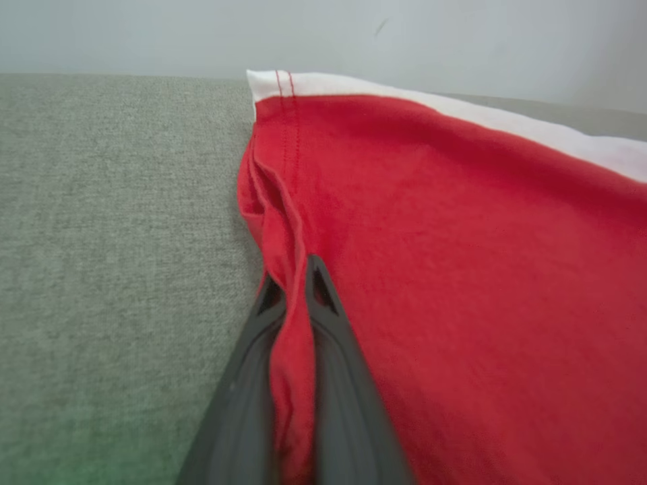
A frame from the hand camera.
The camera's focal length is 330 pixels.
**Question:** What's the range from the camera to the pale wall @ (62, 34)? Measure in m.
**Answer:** 0.271 m

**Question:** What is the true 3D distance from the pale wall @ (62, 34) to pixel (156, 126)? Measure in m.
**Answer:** 0.244 m

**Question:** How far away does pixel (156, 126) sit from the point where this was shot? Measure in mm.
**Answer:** 148 mm

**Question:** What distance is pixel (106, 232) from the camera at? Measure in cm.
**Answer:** 9.9 cm

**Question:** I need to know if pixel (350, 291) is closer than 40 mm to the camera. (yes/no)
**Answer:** no

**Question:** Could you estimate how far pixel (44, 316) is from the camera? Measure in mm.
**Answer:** 77 mm

